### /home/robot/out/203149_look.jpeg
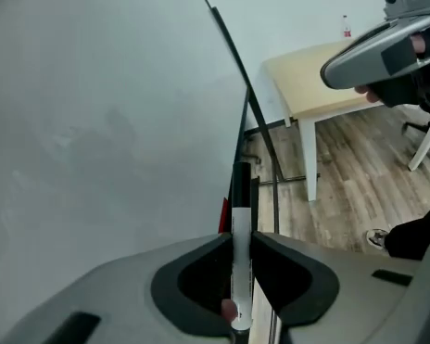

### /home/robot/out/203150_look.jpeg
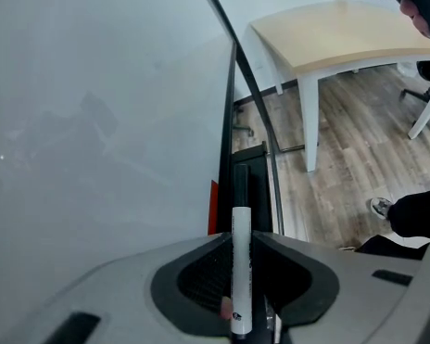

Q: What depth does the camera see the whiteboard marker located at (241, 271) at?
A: about 104 mm
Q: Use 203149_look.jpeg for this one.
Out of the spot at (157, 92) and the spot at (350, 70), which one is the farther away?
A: the spot at (157, 92)
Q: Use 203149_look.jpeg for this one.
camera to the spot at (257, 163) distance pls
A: about 1309 mm
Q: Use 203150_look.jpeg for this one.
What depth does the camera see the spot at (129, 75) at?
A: about 67 mm
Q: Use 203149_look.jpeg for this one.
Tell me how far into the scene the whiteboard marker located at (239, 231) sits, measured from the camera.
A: about 108 mm
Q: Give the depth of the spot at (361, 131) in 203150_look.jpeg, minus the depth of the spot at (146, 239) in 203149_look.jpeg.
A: 573 mm
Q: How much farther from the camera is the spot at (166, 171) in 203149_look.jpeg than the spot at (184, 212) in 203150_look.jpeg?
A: 33 mm
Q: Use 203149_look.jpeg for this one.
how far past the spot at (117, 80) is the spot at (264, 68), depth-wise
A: about 890 mm
